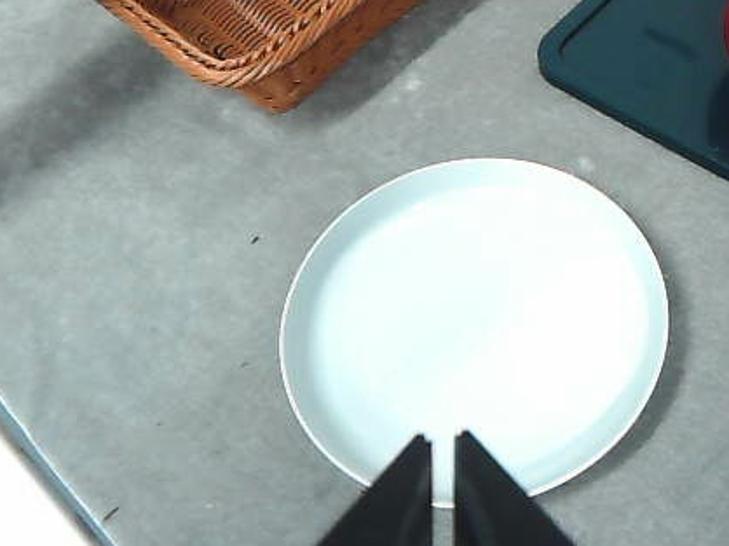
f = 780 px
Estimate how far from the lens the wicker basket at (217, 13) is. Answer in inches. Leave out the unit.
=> 21.7
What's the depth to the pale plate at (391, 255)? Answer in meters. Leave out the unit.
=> 0.416
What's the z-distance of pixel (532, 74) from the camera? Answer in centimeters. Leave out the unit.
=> 46.2
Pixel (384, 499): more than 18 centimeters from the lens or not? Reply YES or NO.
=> NO
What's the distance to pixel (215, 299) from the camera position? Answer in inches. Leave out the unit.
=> 17.2
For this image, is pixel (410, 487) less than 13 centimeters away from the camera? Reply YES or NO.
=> YES
